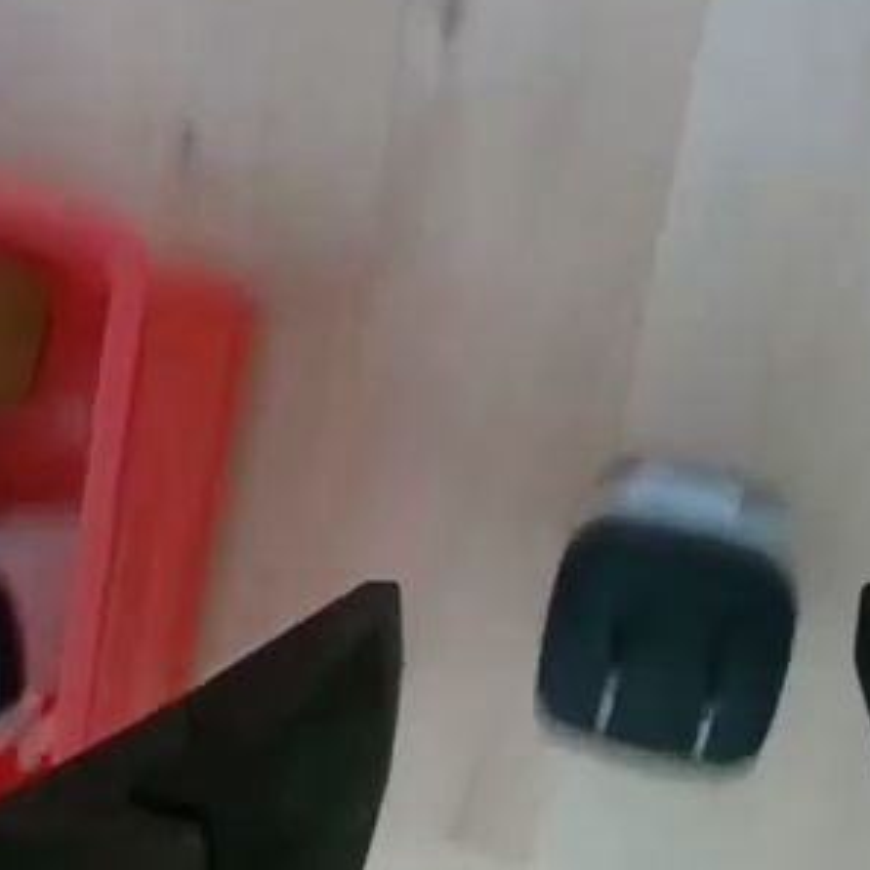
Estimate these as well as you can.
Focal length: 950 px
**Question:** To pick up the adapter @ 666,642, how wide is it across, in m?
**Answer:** approximately 0.031 m

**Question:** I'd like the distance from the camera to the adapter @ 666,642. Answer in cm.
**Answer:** approximately 11.8 cm

